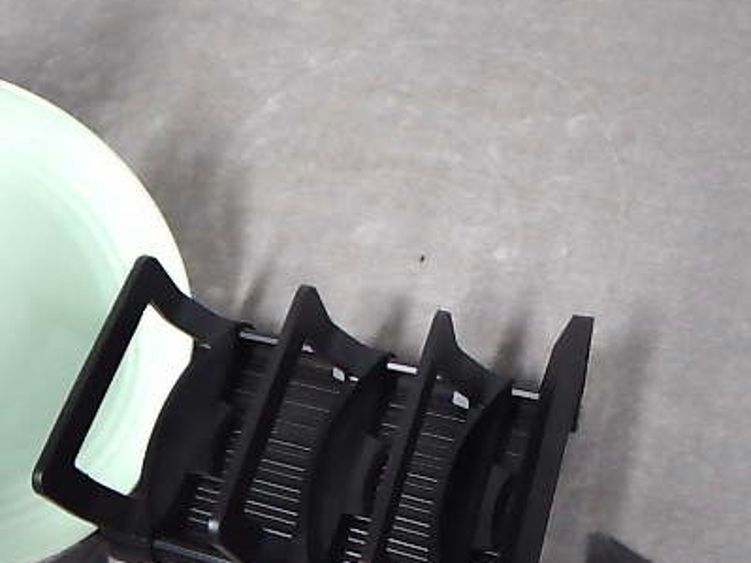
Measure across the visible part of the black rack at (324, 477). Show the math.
Actual size ≈ 17.8 cm
Edges: (72, 391), (551, 499)
Apparent size = √((551 - 72)² + (499 - 391)²) = 491 px
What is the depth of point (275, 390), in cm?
31.4
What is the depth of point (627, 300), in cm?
38.5
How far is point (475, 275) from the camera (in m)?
0.405
